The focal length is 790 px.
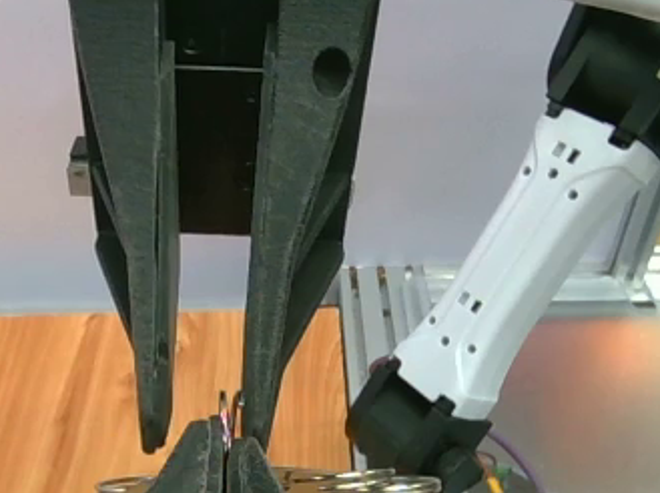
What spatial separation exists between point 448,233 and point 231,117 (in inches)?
26.41

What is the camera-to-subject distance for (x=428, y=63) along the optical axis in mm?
739

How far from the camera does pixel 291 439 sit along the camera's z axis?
0.675 m

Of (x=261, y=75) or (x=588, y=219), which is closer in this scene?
(x=261, y=75)

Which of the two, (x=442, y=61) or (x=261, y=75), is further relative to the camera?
(x=442, y=61)

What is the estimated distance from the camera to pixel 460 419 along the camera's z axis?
50.8cm

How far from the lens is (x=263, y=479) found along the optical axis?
0.109 m

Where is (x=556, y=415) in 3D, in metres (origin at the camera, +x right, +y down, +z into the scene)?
(0.199, 0.151, 0.708)

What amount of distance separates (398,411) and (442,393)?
3.3 centimetres

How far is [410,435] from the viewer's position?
0.510m

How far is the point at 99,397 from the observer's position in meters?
0.705

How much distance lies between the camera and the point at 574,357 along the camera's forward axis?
2.514ft

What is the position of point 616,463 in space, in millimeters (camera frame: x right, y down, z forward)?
(237, 182, 666)

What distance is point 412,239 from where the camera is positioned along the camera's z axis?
33.58 inches

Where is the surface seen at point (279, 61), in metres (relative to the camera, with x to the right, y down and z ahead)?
(-0.011, -0.037, 0.163)

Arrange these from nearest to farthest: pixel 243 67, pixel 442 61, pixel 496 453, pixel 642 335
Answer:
pixel 243 67
pixel 496 453
pixel 442 61
pixel 642 335

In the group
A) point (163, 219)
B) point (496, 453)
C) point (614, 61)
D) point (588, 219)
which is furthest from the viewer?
point (496, 453)

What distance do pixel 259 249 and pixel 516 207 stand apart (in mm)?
367

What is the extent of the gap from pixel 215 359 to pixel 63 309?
0.215 metres

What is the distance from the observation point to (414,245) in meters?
0.857

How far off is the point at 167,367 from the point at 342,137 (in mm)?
62

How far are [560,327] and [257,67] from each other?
0.669 metres

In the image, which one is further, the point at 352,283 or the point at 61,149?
the point at 352,283
